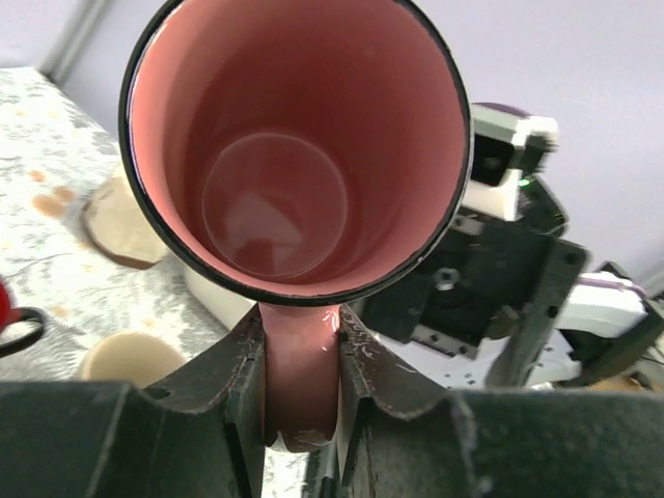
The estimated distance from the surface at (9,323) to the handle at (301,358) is 0.327 m.
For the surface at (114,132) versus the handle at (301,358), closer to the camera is the handle at (301,358).
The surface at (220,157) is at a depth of 0.157 m.
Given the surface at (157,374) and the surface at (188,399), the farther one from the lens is the surface at (157,374).
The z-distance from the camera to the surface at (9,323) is 0.332 m.
